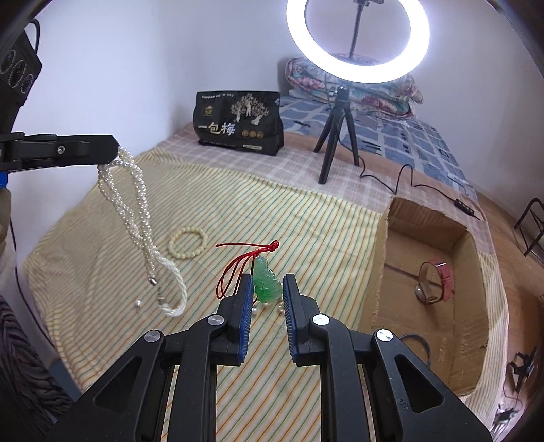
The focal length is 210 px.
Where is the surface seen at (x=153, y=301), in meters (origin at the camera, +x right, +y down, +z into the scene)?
(-0.146, 0.095, 0.226)

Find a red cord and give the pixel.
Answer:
(275,245)

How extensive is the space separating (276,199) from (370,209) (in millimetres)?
168

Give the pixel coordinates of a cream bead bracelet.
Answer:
(188, 243)

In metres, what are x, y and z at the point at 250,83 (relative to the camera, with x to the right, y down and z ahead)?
(-0.078, -0.646, 0.790)

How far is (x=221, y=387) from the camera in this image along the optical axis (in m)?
0.161

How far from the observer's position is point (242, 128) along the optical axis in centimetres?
45.3

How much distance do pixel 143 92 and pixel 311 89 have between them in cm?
85.4

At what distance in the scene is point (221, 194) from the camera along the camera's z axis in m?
0.362

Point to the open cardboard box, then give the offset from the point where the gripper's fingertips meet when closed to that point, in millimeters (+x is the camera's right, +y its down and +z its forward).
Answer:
(381,258), offset (122, -1, 73)

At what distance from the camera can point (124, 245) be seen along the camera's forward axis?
281 mm

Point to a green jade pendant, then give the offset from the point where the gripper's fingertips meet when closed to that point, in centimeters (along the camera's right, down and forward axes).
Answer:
[267,281], offset (-0.1, -0.4, -0.8)

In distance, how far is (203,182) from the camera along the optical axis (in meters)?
0.391

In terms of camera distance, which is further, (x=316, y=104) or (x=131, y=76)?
(x=316, y=104)

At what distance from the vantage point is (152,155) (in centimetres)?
46.4

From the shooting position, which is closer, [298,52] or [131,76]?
[131,76]

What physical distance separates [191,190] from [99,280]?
0.767ft

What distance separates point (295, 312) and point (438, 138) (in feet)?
4.315

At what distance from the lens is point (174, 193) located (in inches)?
14.48

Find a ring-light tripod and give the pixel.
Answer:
[335,136]

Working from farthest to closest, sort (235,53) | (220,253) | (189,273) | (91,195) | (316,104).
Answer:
(316,104)
(235,53)
(91,195)
(220,253)
(189,273)

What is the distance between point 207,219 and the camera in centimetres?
32.4

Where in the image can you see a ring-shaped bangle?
(413, 343)
